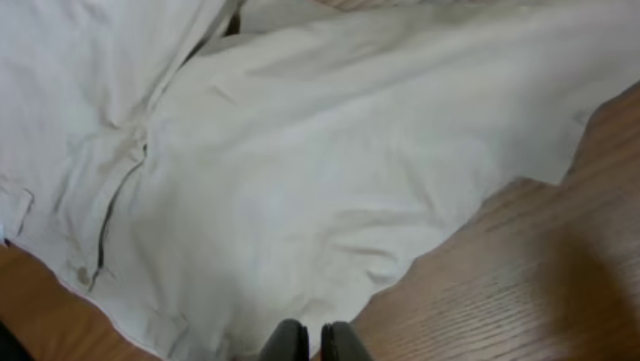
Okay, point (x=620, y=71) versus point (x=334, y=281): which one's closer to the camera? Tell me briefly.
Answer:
It's point (x=620, y=71).
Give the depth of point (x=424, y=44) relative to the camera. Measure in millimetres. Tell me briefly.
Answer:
317mm, roughly.
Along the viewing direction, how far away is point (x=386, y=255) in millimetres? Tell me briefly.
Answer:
The camera is 376mm from point (x=386, y=255).
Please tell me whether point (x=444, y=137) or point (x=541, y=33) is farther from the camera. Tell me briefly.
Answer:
Point (x=444, y=137), I'd say.
